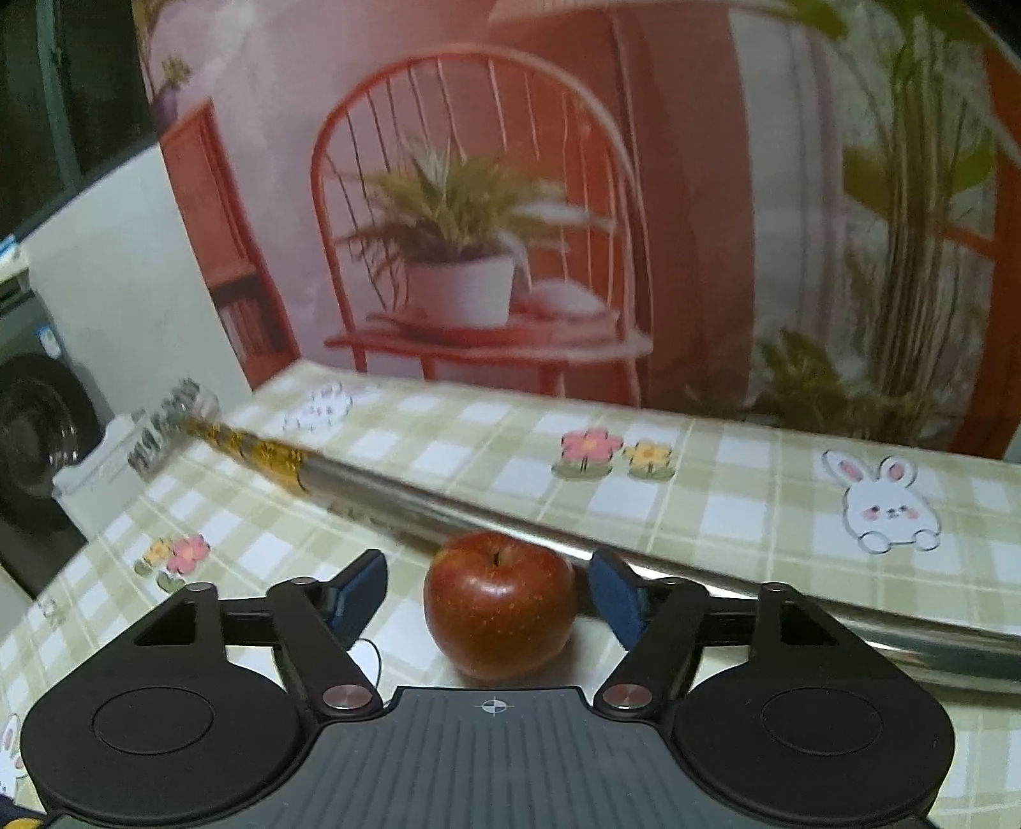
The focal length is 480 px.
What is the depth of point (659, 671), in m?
0.062
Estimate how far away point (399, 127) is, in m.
0.435
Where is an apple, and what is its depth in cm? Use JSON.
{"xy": [501, 606], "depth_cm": 16.4}
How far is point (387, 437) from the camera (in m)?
0.373
